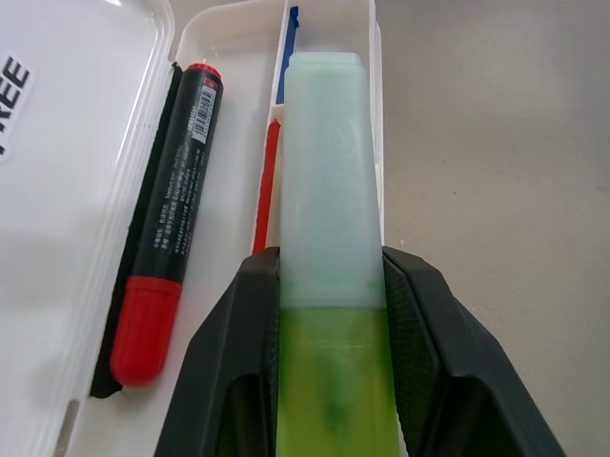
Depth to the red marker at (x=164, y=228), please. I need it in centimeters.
13.0 cm.
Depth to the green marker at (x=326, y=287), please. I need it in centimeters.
8.6 cm.
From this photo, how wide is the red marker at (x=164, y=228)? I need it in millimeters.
17 mm.
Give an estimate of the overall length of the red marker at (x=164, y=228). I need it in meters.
0.127 m.
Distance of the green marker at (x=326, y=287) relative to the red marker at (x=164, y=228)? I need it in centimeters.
7.0 cm.
